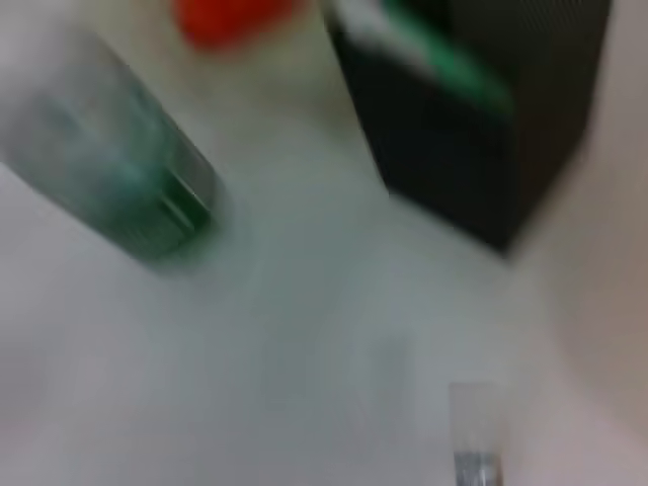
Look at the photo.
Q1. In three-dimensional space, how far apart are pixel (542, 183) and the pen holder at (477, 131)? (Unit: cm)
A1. 6.8

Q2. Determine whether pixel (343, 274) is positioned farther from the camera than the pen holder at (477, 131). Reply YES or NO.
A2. YES

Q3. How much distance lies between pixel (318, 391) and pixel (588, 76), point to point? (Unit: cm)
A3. 17.9

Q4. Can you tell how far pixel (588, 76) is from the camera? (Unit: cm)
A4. 24.4

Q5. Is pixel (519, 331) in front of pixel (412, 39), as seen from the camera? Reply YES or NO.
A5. NO

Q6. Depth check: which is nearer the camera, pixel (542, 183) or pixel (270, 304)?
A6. pixel (542, 183)

